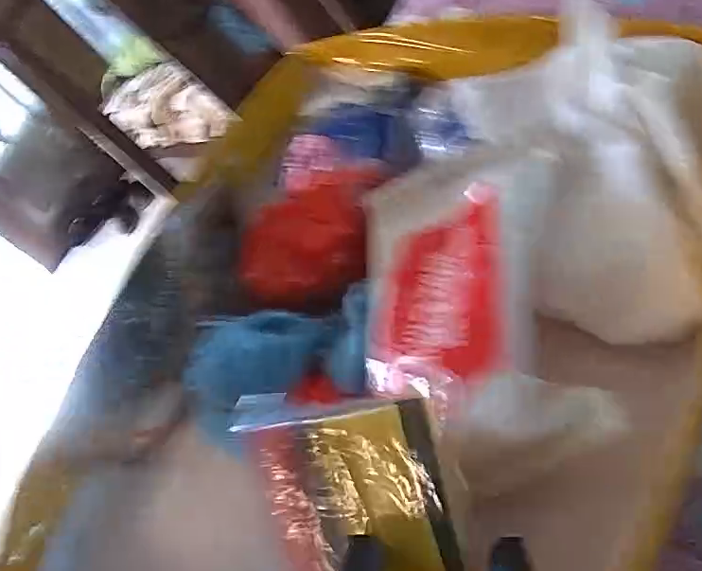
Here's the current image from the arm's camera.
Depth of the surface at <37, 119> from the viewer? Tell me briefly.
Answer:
Looks like 261.1 centimetres.
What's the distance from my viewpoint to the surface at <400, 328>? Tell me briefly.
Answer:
Approximately 15.6 centimetres.
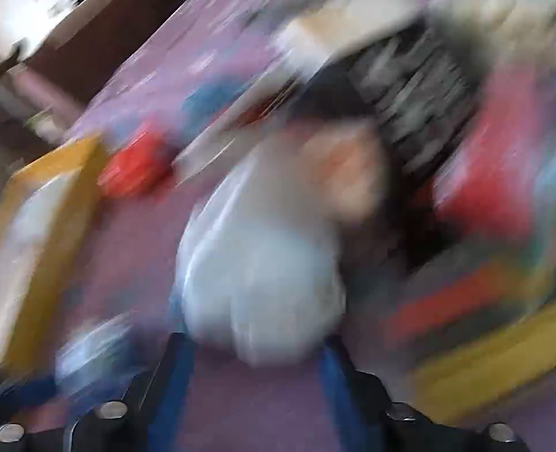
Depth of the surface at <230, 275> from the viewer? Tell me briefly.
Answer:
Looks like 12.8 centimetres.
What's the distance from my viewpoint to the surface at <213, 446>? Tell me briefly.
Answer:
Approximately 13.8 centimetres.
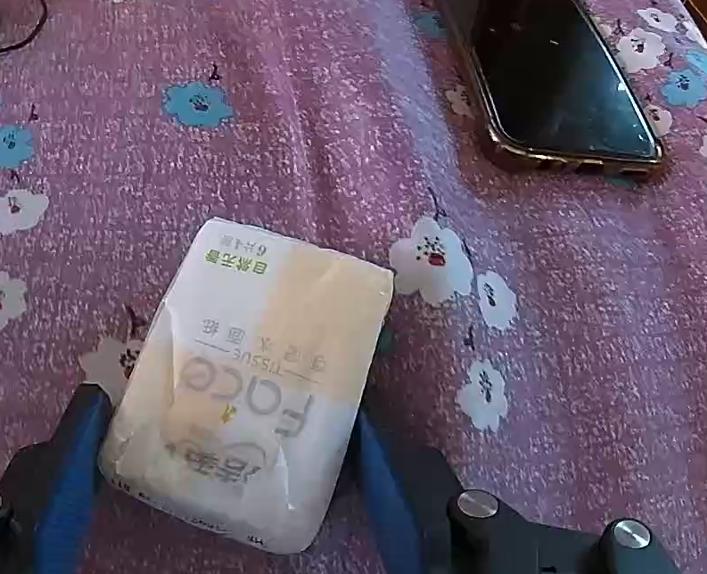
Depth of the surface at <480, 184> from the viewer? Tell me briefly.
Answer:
Looks like 16.9 centimetres.
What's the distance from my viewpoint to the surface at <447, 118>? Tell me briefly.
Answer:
Approximately 18.0 centimetres.
